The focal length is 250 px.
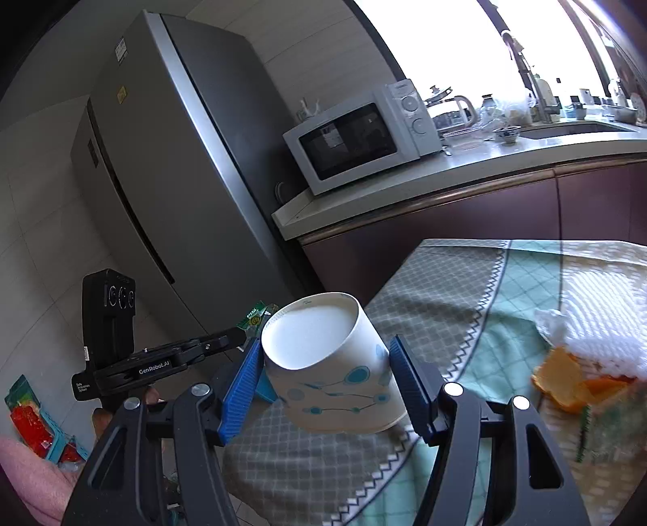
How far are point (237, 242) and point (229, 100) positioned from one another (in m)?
0.48

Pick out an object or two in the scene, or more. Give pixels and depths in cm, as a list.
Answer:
- blue-dotted white paper cup (332, 364): 10.3 cm

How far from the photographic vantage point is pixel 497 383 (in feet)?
0.53

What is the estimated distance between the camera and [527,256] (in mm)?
253

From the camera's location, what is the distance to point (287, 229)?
0.67m

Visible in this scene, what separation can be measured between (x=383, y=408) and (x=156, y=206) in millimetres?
841

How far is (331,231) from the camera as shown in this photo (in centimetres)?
63.9

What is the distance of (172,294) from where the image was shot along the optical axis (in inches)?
35.32

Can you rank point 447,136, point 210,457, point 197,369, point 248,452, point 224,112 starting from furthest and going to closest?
point 197,369 → point 447,136 → point 224,112 → point 248,452 → point 210,457

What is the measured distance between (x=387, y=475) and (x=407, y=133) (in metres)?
0.75

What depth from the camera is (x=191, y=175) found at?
1.795ft

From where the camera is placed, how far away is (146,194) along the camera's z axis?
2.056 ft

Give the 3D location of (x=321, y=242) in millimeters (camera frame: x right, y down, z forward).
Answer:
(-11, -102, 668)

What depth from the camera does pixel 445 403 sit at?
0.07 metres

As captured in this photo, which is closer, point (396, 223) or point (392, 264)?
point (396, 223)

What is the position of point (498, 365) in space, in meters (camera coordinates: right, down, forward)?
(0.156, 0.077, 0.175)

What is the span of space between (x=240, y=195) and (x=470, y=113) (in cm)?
89.1

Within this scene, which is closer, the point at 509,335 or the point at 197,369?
the point at 509,335
